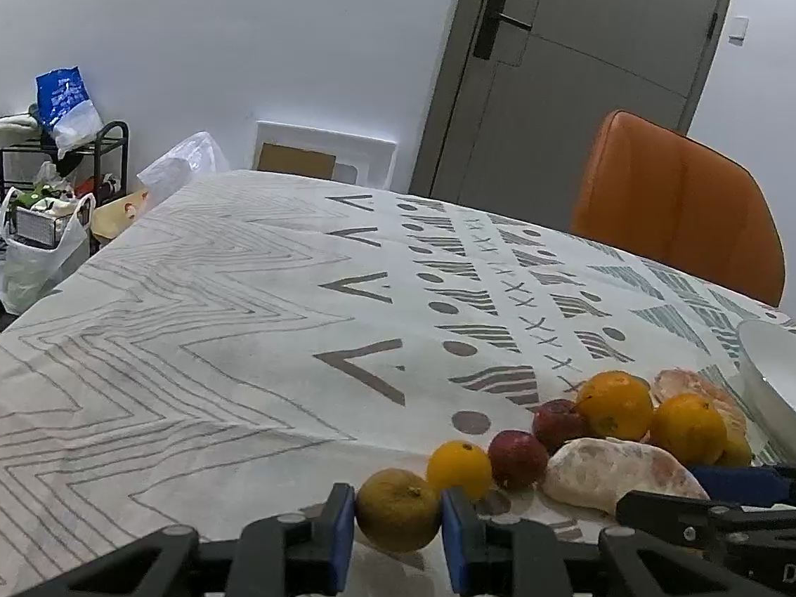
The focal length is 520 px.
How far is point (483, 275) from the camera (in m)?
0.374
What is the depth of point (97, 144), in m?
1.322
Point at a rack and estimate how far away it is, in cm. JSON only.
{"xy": [107, 142], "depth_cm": 143.2}
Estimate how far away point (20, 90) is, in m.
1.319
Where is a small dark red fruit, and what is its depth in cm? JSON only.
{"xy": [517, 456], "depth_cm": 20.3}
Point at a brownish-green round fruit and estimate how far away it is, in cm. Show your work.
Position in the image: (396, 504)
Opposite edges: (397, 469), (397, 552)
Size in pixels = 552 - 469 = 83 px
Actual size ≈ 2.3 cm
Depth = focal length · actual size / size in pixels = 520 · 2.3 / 83 = 14.4 cm
